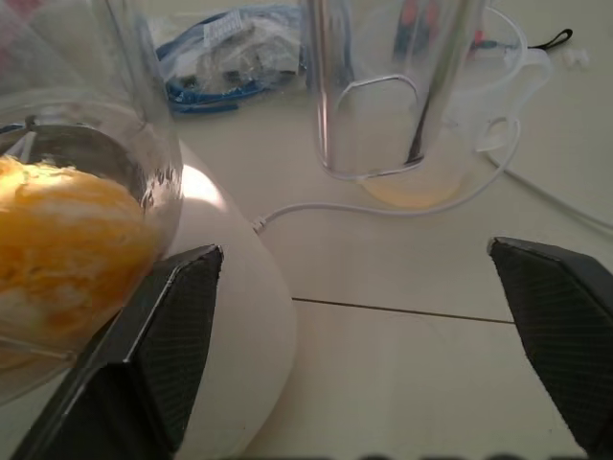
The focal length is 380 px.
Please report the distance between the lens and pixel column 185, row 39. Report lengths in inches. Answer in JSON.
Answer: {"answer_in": 14.2}
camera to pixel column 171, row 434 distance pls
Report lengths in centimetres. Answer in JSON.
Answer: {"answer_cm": 6.6}
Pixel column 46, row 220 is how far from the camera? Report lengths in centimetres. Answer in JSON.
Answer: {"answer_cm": 7.6}
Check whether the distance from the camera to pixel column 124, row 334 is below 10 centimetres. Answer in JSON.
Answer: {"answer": true}
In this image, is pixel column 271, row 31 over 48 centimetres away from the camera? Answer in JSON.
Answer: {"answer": false}
